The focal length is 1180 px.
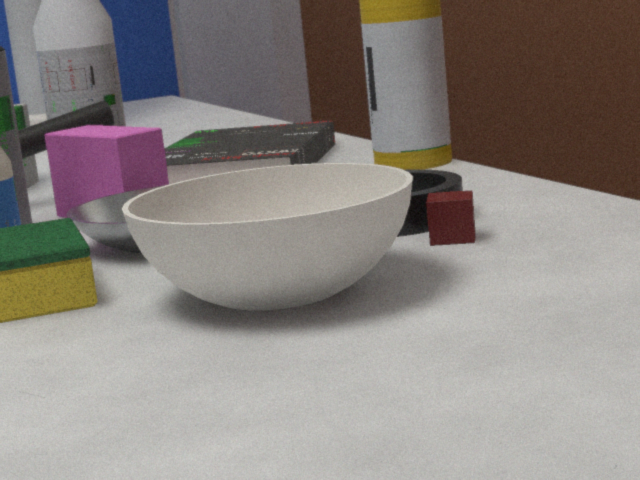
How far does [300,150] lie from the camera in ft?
3.107

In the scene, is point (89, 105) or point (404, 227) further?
point (89, 105)

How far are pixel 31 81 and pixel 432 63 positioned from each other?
559 millimetres

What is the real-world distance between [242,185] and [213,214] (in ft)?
0.081

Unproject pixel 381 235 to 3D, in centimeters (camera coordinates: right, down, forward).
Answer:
(3.0, -0.2, 56.8)

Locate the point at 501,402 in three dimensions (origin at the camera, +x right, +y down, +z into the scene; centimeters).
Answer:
(6.7, 6.0, 43.7)

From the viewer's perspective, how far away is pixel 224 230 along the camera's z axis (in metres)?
0.537

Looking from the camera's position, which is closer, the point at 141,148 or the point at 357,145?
the point at 141,148

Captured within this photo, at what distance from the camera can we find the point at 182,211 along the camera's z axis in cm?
65.3

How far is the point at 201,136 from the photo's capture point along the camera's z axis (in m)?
1.080

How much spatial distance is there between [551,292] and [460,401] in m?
0.143

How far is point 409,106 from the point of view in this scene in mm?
917

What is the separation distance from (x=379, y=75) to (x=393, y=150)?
6.0cm

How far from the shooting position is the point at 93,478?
1.333 feet

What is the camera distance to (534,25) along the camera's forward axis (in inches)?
48.13

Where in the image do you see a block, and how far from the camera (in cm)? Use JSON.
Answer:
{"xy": [103, 162], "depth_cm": 82.8}

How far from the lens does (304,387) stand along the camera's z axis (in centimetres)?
47.3

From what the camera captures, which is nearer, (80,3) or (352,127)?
(80,3)
